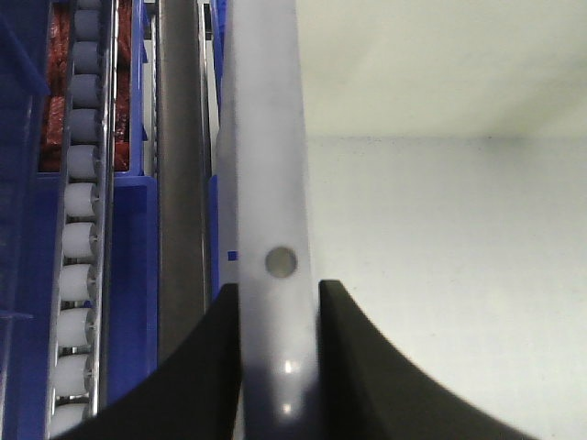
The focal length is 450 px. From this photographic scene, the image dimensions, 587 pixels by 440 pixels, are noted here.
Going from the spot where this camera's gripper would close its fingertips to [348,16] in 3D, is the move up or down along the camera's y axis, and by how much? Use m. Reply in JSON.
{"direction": "up", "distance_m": 0.116}

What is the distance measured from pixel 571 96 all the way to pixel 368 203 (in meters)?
0.162

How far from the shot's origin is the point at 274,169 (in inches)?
3.84

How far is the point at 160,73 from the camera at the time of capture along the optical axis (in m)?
0.415

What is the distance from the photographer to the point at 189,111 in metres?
0.402

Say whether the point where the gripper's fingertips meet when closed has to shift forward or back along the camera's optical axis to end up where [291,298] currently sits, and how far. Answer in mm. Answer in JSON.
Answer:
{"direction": "back", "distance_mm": 29}

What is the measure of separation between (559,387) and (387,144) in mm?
205

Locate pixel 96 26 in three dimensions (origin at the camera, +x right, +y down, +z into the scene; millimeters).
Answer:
(-186, -172, 450)

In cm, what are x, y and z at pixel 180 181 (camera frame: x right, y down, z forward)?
(-8.6, -1.4, 37.4)

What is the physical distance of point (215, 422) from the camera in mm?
75

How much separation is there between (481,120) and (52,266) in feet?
1.150

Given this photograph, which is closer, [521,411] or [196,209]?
[521,411]

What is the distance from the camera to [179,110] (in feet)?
1.316

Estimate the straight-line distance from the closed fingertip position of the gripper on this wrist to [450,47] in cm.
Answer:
18.9

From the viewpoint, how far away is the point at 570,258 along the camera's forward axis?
0.336m

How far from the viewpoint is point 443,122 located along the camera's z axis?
311mm

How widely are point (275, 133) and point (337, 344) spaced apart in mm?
47

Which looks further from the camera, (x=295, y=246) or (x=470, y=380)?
(x=470, y=380)

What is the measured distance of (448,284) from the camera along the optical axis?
0.320m

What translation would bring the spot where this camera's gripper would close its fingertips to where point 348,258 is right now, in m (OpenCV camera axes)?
(0.046, 0.012, 0.199)

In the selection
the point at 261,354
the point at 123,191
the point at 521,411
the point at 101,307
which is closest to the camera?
the point at 261,354

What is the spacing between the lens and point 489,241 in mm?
327

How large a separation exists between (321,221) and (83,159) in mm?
214

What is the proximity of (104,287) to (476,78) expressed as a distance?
325mm

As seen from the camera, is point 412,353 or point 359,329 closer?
point 359,329

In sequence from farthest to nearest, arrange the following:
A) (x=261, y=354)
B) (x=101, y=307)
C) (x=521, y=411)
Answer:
(x=101, y=307)
(x=521, y=411)
(x=261, y=354)

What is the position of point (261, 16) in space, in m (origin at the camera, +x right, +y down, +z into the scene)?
(-0.005, -0.043, 0.107)
